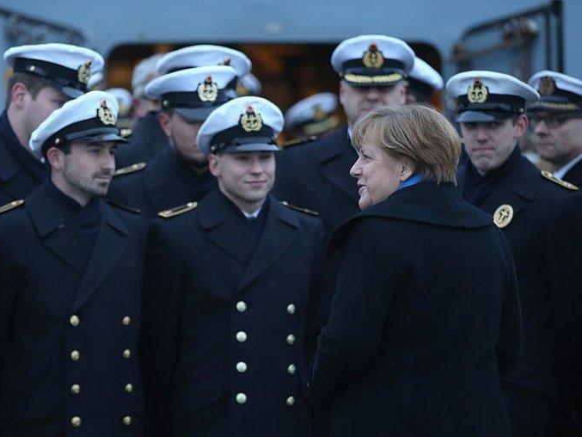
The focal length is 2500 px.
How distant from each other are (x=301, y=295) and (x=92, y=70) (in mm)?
1870

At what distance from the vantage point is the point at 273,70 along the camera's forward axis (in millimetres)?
20626

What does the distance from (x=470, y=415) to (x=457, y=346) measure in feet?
0.61

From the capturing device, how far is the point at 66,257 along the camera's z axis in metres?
8.61

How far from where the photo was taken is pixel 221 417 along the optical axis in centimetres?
881

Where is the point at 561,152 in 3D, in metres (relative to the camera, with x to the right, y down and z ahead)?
(1.24, -0.30, 11.46)

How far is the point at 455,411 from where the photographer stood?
21.8 feet

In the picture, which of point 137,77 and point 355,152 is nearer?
point 355,152

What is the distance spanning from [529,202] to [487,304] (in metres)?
2.81

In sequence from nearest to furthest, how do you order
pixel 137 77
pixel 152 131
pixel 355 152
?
pixel 355 152, pixel 152 131, pixel 137 77

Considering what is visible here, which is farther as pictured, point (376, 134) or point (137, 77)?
point (137, 77)

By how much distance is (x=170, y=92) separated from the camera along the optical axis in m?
10.6

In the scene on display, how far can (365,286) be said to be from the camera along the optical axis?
6.54m

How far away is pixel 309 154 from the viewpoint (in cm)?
1033

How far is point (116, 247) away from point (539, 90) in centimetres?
359

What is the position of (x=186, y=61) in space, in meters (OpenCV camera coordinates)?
(-0.48, -0.72, 11.54)

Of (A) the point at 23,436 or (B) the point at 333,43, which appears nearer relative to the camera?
(A) the point at 23,436

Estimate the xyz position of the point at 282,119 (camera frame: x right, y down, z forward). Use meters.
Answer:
(-0.03, -0.38, 9.63)

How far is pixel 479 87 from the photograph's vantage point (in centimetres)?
1007

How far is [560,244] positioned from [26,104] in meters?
2.22

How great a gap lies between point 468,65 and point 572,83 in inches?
190

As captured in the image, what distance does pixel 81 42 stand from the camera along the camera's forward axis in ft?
52.2

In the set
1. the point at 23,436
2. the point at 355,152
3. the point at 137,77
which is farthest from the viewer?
the point at 137,77
